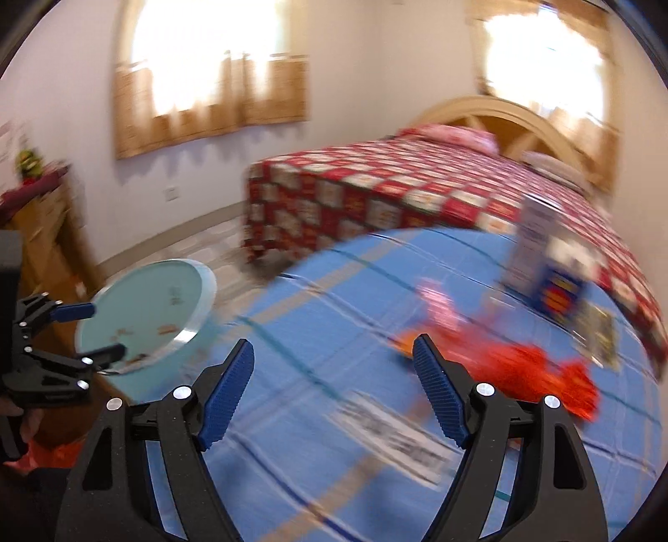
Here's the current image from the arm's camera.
Depth-wise, the spot at pixel 371,242 or the spot at pixel 483,104: which comes first?
a: the spot at pixel 483,104
b: the spot at pixel 371,242
Answer: b
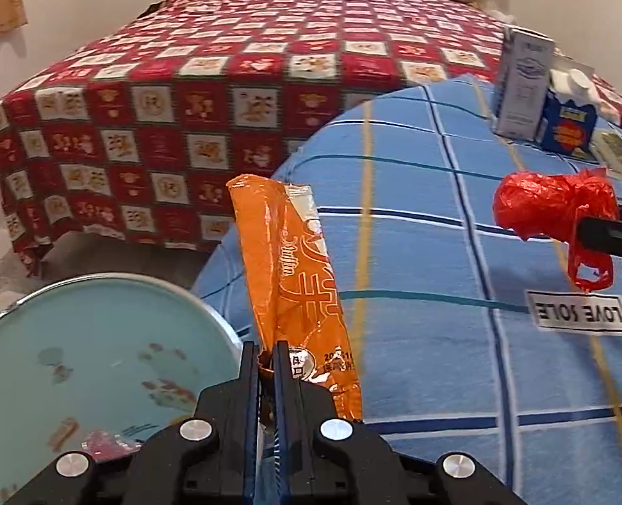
Depth-wise, the spot at pixel 34,237 or the spot at pixel 65,36: which comes first?
a: the spot at pixel 34,237
b: the spot at pixel 65,36
Answer: a
